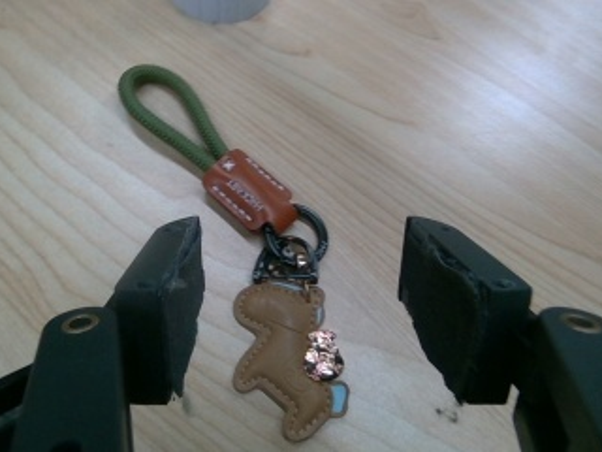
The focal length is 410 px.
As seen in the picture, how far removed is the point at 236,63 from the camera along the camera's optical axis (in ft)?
0.67

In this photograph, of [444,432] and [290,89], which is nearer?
[444,432]

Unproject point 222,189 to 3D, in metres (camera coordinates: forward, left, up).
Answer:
(0.165, 0.032, 0.015)

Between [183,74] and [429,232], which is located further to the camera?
[183,74]

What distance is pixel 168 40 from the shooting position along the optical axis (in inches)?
7.97

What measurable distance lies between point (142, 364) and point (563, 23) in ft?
1.00

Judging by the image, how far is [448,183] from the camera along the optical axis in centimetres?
19.9

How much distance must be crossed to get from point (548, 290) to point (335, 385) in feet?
0.35

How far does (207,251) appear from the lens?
16.4 cm

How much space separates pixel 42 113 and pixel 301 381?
0.525 feet

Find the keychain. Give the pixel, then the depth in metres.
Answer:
(271, 283), 0.160 metres

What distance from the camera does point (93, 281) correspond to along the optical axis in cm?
15.1

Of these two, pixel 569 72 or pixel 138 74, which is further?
pixel 569 72

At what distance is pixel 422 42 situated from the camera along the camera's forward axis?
233 millimetres

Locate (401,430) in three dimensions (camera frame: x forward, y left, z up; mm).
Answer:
(153, -37, -75)

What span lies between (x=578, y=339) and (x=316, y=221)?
11.5 centimetres

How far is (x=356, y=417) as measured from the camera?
15.1cm

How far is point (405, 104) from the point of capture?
21.3 cm
